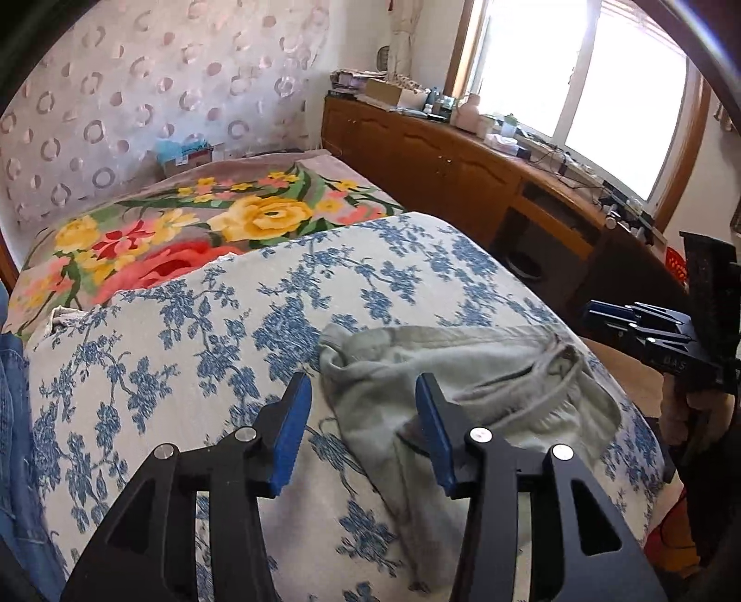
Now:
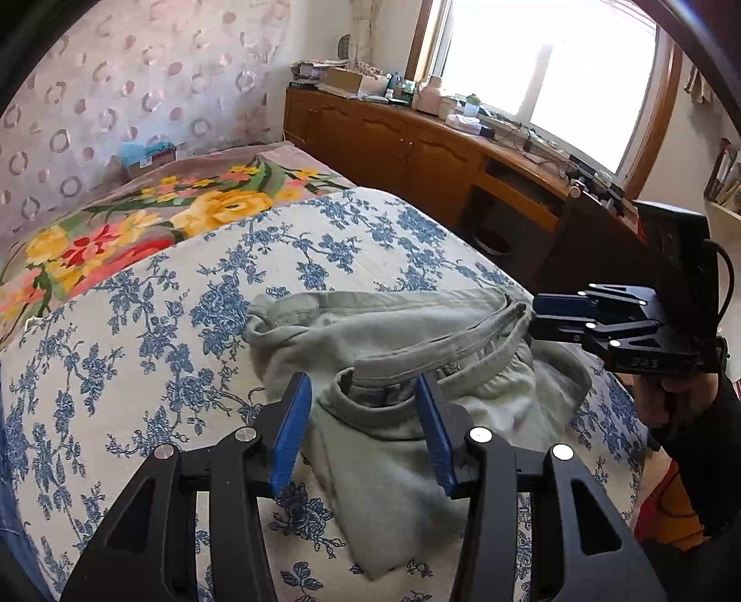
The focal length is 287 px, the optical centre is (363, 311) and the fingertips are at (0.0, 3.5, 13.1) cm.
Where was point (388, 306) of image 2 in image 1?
[450, 341]
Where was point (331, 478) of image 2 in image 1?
[407, 508]
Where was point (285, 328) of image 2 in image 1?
[364, 363]
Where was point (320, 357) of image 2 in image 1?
[395, 392]
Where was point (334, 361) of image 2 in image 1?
[407, 397]
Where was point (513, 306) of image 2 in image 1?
[562, 346]
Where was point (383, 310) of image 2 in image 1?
[447, 345]
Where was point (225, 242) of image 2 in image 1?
[286, 261]
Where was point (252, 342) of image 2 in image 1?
[326, 374]
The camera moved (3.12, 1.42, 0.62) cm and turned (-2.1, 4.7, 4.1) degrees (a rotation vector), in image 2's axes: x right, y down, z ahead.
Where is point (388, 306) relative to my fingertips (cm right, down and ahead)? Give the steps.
Match in image 1: (450, 341)
Lens distortion: too large to triangulate
Depth ≈ 19.6 cm
Right of the camera = (x - centre x) × depth / focal length = (388 - 363) × 19.6 / 287 = 1.7 cm
Down from the camera = (y - centre y) × depth / focal length = (306 - 311) × 19.6 / 287 = -0.3 cm
Offset = (right, down, depth) - fingertips = (1.7, -0.3, 19.6) - (0.0, 3.5, 13.1) = (1.7, -3.8, 6.5) cm
Between the fingers? no
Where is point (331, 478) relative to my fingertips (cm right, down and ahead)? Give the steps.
Match in image 1: (407, 508)
Lens distortion: too large to triangulate
Depth ≈ 11.7 cm
Right of the camera ≈ -1.5 cm
Down from the camera ≈ 7.8 cm
Offset = (right, down, depth) - fingertips = (-1.5, 7.8, 11.7) - (0.0, 3.5, 13.1) = (-1.5, 4.3, -1.4) cm
Between the fingers? no
